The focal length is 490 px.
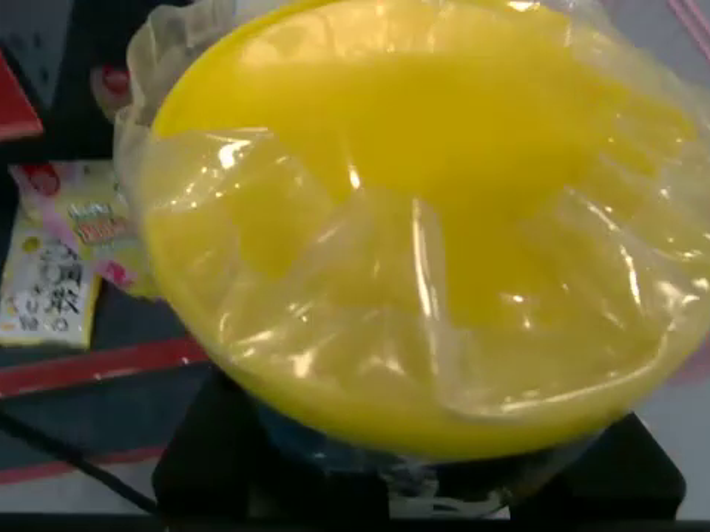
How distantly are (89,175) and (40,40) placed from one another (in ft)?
0.911

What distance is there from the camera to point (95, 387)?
2.036 ft

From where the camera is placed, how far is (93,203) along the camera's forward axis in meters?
0.505

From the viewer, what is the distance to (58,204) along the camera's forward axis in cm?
51.0

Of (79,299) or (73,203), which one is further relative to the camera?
(79,299)

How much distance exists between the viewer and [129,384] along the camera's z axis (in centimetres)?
62.2

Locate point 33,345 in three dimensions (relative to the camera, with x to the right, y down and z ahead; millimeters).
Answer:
(-411, 101, 616)

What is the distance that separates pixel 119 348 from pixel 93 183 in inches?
8.89

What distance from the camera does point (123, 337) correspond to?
0.623 m

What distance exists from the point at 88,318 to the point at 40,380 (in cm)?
10.0

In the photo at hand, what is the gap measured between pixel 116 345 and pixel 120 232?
177 millimetres

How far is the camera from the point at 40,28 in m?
0.249

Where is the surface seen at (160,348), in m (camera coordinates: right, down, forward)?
(-0.246, 0.104, 0.615)

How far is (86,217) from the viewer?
20.18 inches

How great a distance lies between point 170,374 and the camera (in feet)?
2.046
